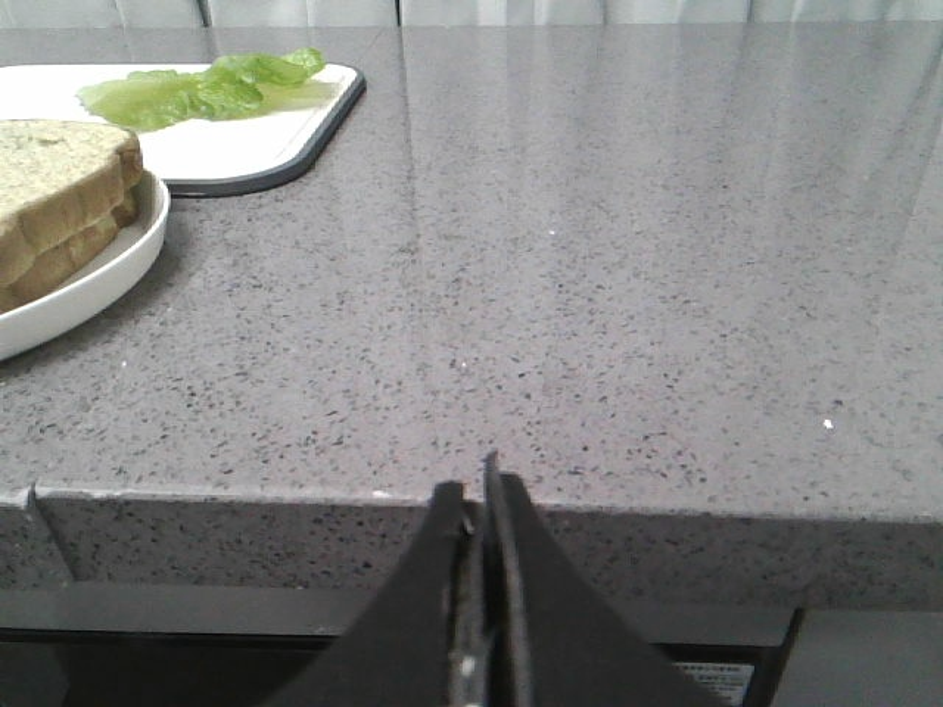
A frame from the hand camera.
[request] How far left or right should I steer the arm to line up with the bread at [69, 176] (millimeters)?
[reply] Left by 159 mm.
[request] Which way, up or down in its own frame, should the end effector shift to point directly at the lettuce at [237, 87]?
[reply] Up.
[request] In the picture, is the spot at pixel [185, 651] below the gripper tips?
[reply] Yes.
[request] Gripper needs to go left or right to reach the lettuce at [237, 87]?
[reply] Left.
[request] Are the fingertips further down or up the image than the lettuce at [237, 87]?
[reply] Down.
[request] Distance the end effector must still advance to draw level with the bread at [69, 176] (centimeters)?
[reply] 19.1 cm.
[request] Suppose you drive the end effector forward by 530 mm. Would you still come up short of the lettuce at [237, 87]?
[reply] No.
